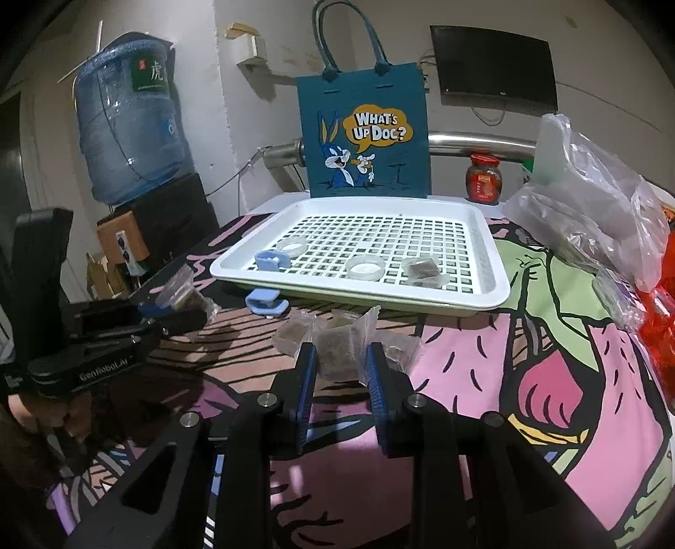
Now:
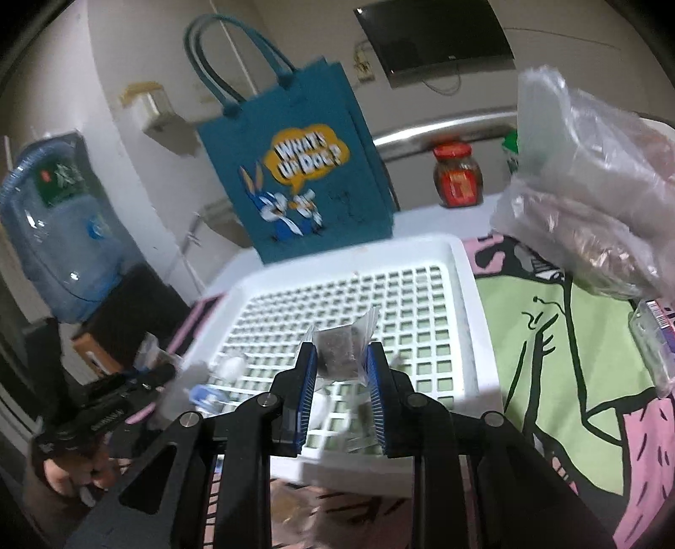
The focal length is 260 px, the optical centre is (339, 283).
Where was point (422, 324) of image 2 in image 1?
[449, 250]
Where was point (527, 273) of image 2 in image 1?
[522, 243]
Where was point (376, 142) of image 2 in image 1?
[429, 136]
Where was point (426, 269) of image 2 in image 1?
[452, 223]
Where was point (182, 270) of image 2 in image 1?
[230, 191]
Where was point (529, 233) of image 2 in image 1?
[527, 218]
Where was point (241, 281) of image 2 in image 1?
[298, 202]
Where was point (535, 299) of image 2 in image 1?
[525, 255]
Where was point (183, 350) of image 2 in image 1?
[225, 245]
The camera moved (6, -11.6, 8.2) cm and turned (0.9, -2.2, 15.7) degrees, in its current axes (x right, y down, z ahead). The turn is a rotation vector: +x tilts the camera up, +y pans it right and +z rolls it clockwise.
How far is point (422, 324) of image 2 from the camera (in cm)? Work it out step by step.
In image 1: (449, 250)
Lens distortion: too large to triangulate
Depth ≈ 22.0 cm
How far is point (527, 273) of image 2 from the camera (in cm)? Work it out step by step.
In image 1: (522, 243)
Lens distortion: too large to triangulate
Depth ≈ 21.9 cm
